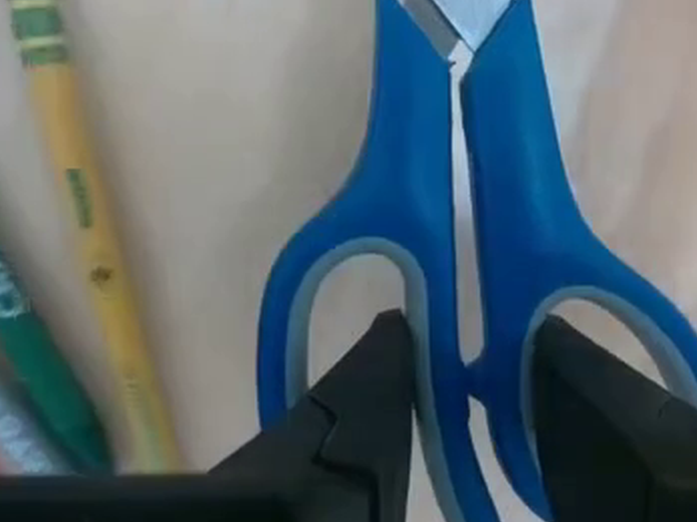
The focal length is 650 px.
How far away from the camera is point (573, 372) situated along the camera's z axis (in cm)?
8.1

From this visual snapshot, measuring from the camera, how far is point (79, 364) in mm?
136

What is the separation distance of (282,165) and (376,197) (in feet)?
0.15

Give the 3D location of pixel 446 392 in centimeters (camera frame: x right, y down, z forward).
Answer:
(1.5, 1.9, 9.6)

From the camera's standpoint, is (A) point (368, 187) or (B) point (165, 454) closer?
(A) point (368, 187)

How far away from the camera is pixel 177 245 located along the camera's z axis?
0.444 ft

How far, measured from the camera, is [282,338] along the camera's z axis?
9.7 cm

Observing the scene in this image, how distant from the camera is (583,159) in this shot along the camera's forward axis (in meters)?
0.14

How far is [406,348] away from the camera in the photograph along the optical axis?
0.302 ft

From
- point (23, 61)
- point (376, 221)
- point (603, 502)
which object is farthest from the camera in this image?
point (23, 61)

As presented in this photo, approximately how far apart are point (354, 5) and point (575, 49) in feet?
0.17

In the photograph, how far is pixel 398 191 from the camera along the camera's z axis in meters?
0.10

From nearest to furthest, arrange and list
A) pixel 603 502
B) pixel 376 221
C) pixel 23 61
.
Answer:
pixel 603 502 < pixel 376 221 < pixel 23 61

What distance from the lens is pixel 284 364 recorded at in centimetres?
9.7

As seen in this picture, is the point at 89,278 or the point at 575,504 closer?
the point at 575,504

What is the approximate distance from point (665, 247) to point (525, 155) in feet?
0.25

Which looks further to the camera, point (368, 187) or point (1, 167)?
point (1, 167)

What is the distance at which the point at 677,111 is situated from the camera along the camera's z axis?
146 millimetres

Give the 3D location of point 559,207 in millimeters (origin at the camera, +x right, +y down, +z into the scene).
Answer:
(31, -8, 93)

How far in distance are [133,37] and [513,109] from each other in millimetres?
78

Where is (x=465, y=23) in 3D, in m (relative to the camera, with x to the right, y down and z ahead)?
(0.018, -0.036, 0.097)

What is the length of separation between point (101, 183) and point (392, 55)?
0.07m

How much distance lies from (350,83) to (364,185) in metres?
0.05
